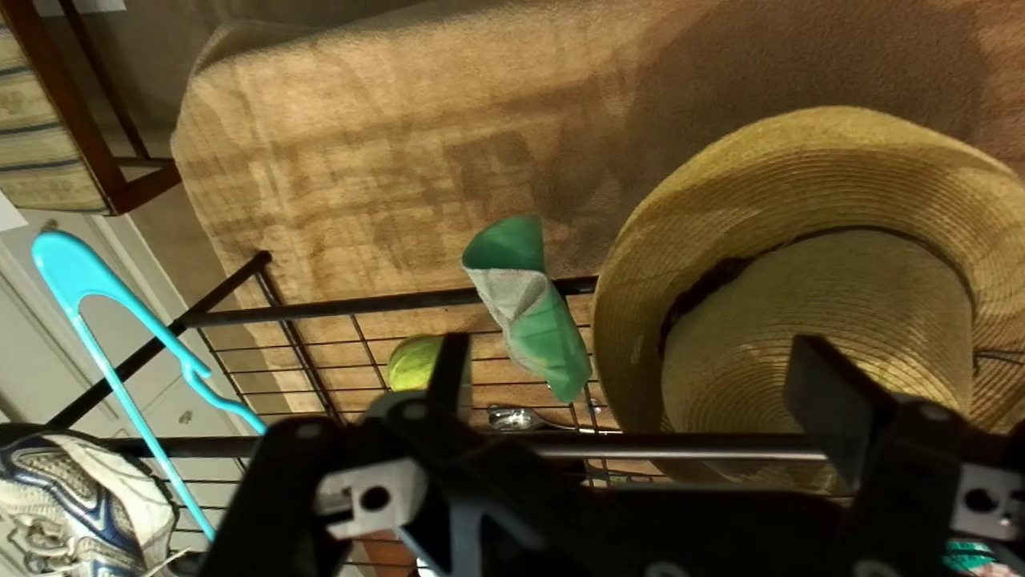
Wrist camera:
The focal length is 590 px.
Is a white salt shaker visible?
No.

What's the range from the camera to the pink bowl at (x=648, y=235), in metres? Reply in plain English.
I can't tell, because I don't see any pink bowl.

